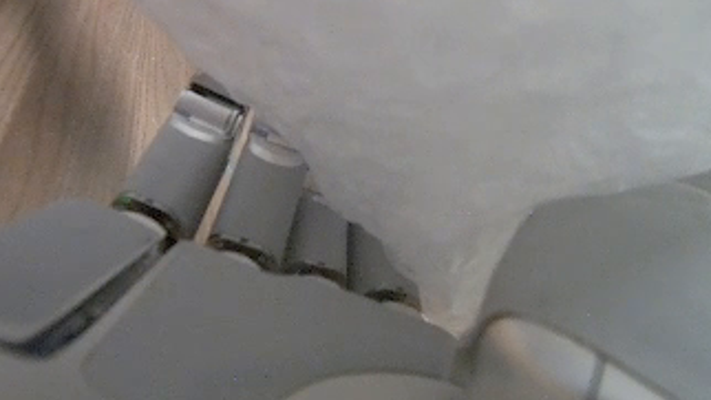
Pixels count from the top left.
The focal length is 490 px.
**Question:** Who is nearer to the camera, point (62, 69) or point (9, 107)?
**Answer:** Closer: point (9, 107)

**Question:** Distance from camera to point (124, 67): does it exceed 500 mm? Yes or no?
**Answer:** no

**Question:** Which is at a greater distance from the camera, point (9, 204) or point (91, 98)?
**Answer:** It would be point (91, 98).

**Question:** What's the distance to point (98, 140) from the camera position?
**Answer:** Its depth is about 282 mm.

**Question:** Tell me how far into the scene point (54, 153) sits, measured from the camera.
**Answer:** Roughly 237 mm from the viewpoint.

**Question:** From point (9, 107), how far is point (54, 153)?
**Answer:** That's roughly 27 mm.

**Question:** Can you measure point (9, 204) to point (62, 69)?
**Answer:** Estimated: 122 mm.

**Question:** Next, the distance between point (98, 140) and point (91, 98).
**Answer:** About 35 mm.

